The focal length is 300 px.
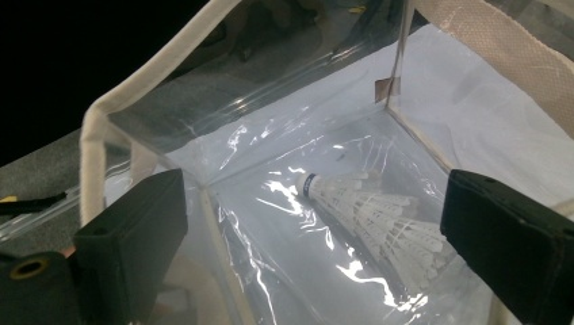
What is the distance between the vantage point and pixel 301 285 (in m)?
0.26

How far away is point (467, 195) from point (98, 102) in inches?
5.60

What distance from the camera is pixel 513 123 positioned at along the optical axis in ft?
1.04

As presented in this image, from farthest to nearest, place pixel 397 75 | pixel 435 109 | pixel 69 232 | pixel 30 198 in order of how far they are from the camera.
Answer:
pixel 30 198
pixel 69 232
pixel 435 109
pixel 397 75

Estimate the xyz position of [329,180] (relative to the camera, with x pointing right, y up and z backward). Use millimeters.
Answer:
(46, -20, -313)

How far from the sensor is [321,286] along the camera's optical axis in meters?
0.26

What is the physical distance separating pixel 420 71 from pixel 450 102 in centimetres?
6.0

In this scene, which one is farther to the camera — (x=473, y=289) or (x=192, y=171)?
(x=192, y=171)

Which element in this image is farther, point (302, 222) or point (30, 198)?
point (30, 198)

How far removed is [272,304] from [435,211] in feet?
0.57

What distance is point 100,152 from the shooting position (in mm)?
127

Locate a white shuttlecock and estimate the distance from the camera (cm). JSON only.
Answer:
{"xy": [378, 209], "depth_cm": 28.9}

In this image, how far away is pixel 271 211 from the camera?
0.997 feet

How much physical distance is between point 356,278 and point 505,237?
0.20 metres

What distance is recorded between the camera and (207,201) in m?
0.31

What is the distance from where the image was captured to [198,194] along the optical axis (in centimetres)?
32.2

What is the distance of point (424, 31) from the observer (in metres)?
0.41

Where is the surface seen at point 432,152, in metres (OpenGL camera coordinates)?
(0.156, 0.010, -0.313)
